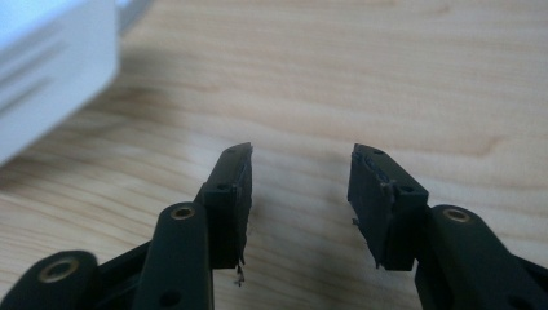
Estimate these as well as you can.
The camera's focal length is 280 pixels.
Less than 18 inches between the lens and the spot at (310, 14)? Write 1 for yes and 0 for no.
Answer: 1
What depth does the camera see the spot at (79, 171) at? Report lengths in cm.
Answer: Looks like 13.6 centimetres.
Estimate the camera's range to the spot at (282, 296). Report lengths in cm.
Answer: I'd say 10.9 centimetres.
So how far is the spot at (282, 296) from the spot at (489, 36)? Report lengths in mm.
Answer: It comes to 191 millimetres.
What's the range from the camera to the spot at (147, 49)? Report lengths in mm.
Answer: Close to 169 millimetres.
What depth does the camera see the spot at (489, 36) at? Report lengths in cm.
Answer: Maybe 17.1 centimetres.
